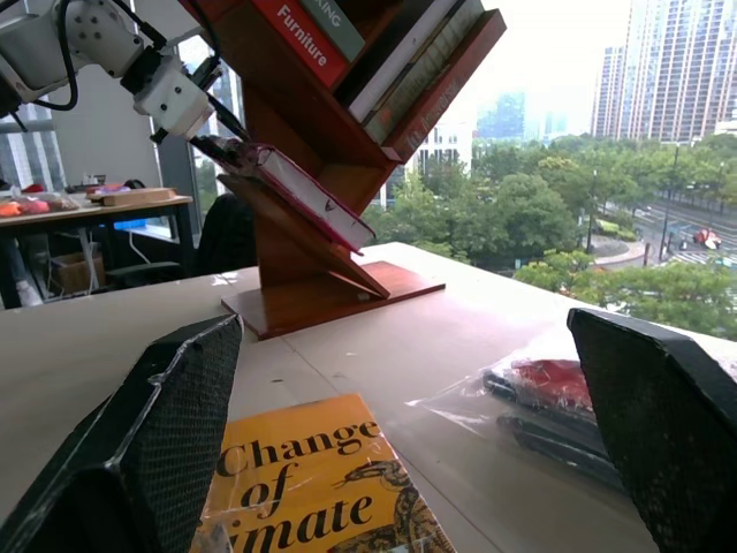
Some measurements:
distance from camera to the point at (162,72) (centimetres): 43.1
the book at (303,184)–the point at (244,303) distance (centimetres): 22.7
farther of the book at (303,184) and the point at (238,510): book at (303,184)
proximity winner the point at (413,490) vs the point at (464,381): point at (413,490)
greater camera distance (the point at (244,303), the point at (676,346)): point at (244,303)
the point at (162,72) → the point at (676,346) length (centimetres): 48.1
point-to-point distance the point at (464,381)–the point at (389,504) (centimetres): 18.2
